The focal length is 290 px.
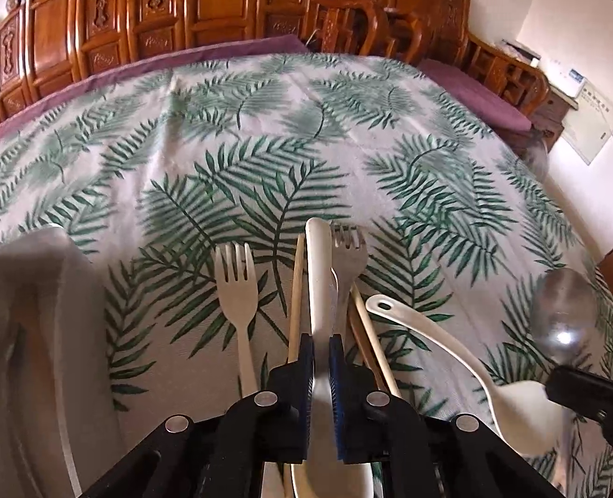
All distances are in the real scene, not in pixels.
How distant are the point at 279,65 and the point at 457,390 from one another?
0.500 metres

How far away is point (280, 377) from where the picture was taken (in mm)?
91

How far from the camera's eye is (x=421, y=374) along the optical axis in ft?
0.508

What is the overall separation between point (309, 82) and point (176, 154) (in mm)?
236

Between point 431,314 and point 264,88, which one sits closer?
point 431,314

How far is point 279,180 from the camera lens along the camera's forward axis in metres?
0.238

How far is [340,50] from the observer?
686mm

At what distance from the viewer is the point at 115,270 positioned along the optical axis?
0.570 feet

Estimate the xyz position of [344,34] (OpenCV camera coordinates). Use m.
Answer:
(0.096, -0.610, 0.642)

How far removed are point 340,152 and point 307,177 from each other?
5.5 centimetres

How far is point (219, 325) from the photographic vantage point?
162mm

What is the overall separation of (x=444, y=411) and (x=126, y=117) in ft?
1.476

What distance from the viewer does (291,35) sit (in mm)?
886

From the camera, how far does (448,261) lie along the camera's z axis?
20.9 centimetres

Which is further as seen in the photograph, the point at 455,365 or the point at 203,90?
the point at 203,90

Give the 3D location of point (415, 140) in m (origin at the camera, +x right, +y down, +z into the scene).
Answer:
(0.129, -0.133, 0.312)

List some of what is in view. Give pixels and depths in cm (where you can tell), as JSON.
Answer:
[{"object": "white ceramic spoon", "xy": [333, 490]}, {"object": "cream plastic fork", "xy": [238, 280], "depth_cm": 17.3}, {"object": "metal fork", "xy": [348, 252], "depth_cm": 18.7}, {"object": "pale grey tray", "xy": [18, 351]}]

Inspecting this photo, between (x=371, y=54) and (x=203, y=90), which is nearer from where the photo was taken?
(x=203, y=90)
